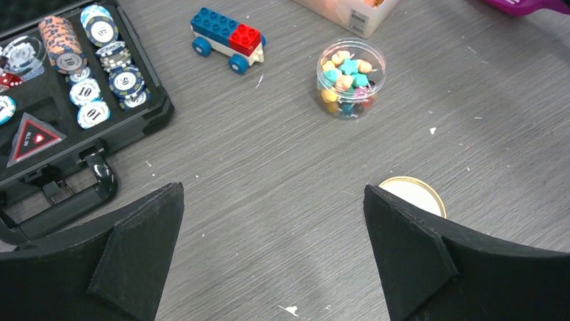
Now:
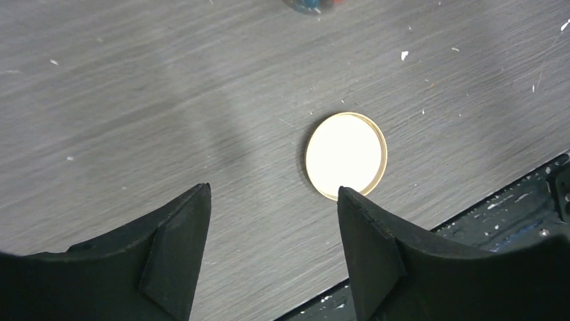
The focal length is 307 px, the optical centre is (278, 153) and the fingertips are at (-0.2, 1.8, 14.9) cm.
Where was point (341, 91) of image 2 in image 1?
[388, 164]
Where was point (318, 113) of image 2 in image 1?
[373, 182]
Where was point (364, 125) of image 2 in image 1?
[415, 187]
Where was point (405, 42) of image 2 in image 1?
[430, 121]
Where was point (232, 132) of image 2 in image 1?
[310, 205]
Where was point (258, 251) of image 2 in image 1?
[347, 306]
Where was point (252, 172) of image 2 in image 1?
[329, 234]
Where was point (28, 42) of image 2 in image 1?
[185, 167]
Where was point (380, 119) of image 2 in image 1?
[429, 180]
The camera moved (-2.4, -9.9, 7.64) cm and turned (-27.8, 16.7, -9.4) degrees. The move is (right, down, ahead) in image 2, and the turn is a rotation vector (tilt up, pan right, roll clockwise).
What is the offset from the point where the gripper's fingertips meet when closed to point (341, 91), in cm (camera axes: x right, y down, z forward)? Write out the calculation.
Same point in image 1: (388, 164)
Lens distortion: small
Without the rotation = (388, 164) rotated by (27.8, -16.7, 9.4) degrees = (308, 21)
Shift in y = 21 − 91 = -70 px
Pixels from centre = 21 − 153 = -132 px
Depth = (focal length × move down − pixels from centre × move ahead) ÷ shift = (307 × (-9.9) − (-132) × 7.64) ÷ (-70) = (-3039.3 − (-1008.48)) ÷ (-70) = -2030.82 ÷ (-70) = 29.0 cm
Right of the camera = (x − centre x) × depth ÷ focal length = (341 − 278) × 29.0 ÷ 307 = 6.0 cm
Down from the camera = (y − centre y) × depth ÷ focal length = (91 − 153) × 29.0 ÷ 307 = -5.9 cm
From the fingertips = (right, down, depth) − fingertips = (6.0, -5.9, 29.0) − (-0.2, 1.8, 14.9) = (6.2, -7.7, 14.1) cm
Would closing now pinch that exact spot? no
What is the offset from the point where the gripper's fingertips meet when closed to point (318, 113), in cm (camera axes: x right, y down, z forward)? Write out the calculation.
Same point in image 1: (373, 182)
Lens distortion: small
Without the rotation = (373, 182) rotated by (27.8, -16.7, 9.4) degrees = (289, 37)
Shift in y = 37 − 113 = -76 px
Pixels from centre = 37 − 153 = -116 px
Depth = (focal length × move down − pixels from centre × move ahead) ÷ shift = (307 × (-9.9) − (-116) × 7.64) ÷ (-76) = (-3039.3 − (-886.24)) ÷ (-76) = -2153.06 ÷ (-76) = 28.3 cm
Right of the camera ≈ 3.8 cm
Down from the camera ≈ -3.8 cm
From the fingertips = (right, down, depth) − fingertips = (3.8, -3.8, 28.3) − (-0.2, 1.8, 14.9) = (4.0, -5.6, 13.4) cm
Would closing now pinch that exact spot? no
